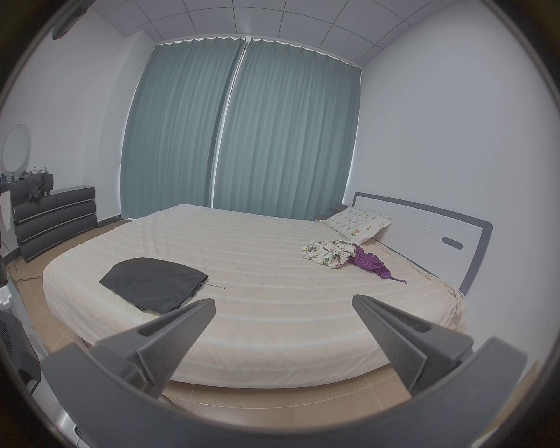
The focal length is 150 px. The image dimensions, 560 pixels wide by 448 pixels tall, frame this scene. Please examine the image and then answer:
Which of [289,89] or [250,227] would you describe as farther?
[289,89]

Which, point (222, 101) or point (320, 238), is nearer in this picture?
point (320, 238)

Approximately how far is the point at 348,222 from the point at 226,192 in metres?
1.478

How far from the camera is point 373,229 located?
1.170 meters

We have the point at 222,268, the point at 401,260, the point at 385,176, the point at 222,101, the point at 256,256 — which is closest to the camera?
the point at 222,268

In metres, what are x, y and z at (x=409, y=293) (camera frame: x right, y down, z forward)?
(0.629, 0.331, 0.550)

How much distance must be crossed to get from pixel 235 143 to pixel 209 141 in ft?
1.104

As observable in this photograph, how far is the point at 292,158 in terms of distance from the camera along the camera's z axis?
1825mm

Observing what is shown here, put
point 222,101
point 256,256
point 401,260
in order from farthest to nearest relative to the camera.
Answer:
point 222,101 > point 401,260 > point 256,256

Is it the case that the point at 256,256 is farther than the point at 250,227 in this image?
No

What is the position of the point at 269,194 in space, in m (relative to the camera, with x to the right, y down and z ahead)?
(-0.129, -0.383, 1.924)

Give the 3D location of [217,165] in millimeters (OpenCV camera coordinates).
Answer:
(-772, -727, 1726)

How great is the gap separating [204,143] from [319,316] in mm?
2075

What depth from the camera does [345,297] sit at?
51.4 cm

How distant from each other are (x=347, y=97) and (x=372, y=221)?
1.818 meters

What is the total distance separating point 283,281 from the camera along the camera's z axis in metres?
0.568

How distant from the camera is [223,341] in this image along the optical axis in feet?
0.938

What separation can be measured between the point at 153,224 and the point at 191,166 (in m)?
1.195

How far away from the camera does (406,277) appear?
0.700 metres

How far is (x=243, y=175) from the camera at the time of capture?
181.1 centimetres

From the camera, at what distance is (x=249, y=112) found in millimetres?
1593

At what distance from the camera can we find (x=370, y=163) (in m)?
1.521

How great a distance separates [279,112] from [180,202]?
68.74 inches
